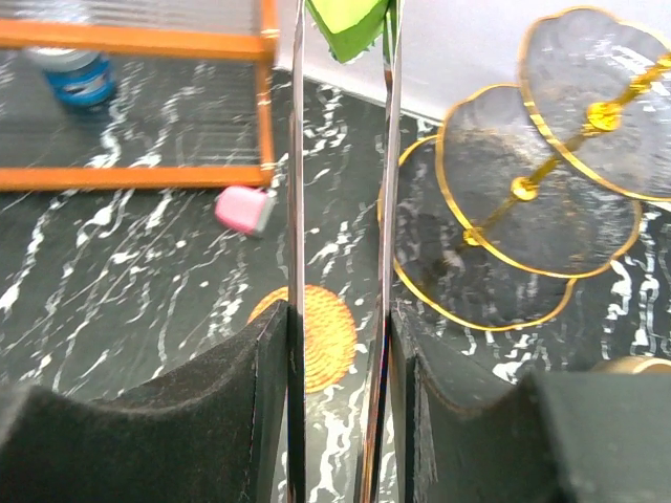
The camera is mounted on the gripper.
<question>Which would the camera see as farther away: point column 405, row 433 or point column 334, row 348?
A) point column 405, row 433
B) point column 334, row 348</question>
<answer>B</answer>
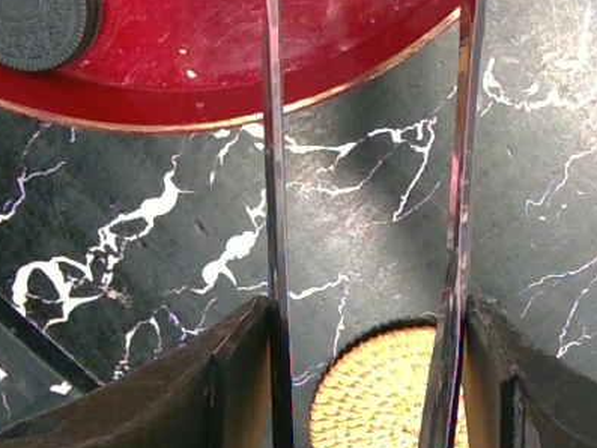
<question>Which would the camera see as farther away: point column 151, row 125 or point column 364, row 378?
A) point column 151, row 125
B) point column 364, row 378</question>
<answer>B</answer>
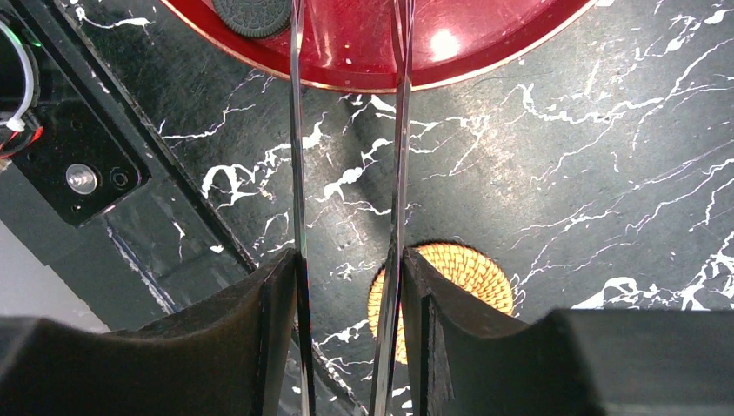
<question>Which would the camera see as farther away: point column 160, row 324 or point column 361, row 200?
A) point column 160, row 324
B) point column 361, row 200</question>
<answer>B</answer>
